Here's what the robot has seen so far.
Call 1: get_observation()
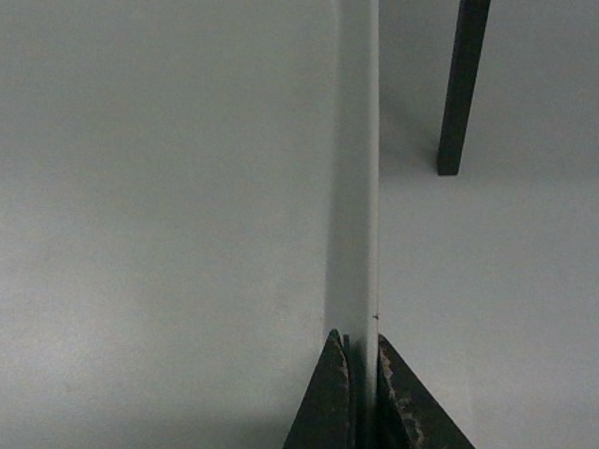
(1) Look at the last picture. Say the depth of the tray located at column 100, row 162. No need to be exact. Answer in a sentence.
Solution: That's 12 cm.
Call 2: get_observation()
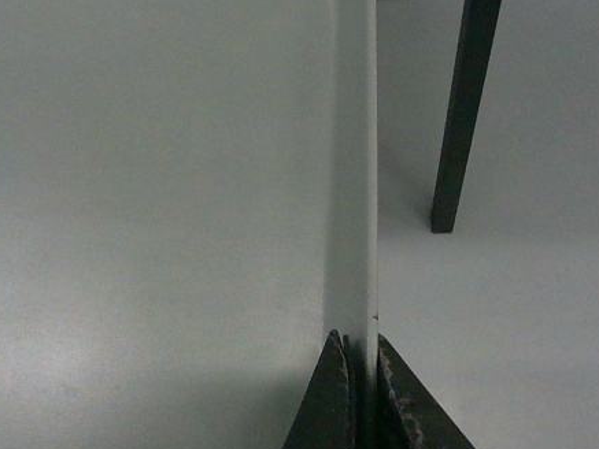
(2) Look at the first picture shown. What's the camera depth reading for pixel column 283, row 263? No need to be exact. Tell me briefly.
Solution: 11 cm from the camera.
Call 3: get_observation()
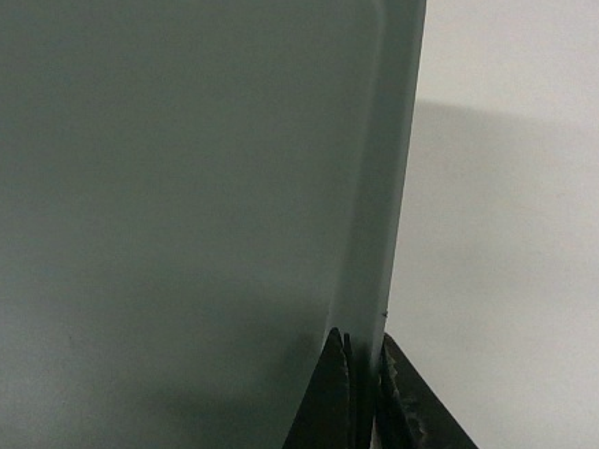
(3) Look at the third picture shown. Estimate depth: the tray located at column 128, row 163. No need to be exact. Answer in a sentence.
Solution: It's 13 cm away.
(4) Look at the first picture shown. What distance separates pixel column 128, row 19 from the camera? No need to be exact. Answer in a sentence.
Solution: Its depth is about 14 cm.
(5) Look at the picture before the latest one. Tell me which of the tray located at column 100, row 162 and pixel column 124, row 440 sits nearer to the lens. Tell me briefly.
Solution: Going with pixel column 124, row 440.
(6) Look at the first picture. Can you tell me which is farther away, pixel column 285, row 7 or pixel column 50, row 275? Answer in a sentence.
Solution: Pixel column 285, row 7 is the more distant one.
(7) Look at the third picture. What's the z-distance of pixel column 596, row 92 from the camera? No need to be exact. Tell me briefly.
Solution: About 24 cm.
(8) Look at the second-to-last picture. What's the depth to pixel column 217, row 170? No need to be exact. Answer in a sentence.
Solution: I'd say 12 cm.
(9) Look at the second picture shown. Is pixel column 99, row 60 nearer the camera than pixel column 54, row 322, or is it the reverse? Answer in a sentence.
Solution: Pixel column 54, row 322 is nearer.
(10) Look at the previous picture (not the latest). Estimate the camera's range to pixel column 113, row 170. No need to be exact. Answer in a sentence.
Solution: The camera is 12 cm from pixel column 113, row 170.
